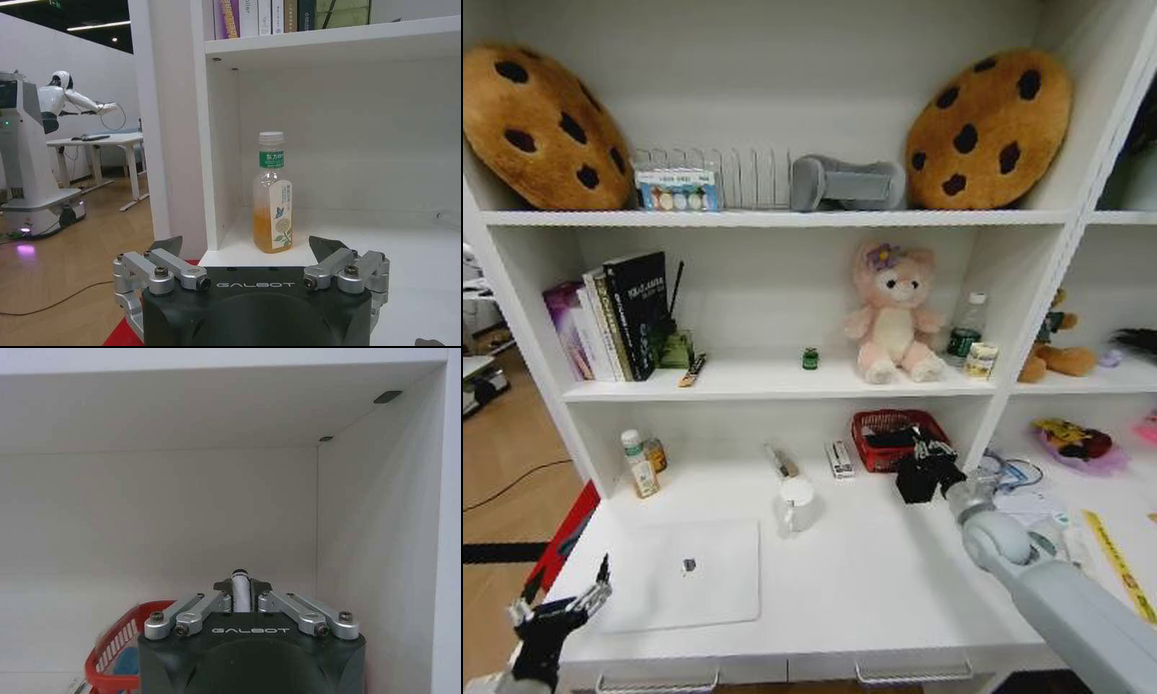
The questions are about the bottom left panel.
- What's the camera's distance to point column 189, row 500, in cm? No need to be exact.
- 39 centimetres.
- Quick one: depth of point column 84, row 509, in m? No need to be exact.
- 0.39 metres.
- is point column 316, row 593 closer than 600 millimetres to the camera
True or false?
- True.
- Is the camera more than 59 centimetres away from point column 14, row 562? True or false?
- False.
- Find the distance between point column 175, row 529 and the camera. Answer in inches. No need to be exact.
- 15 inches.
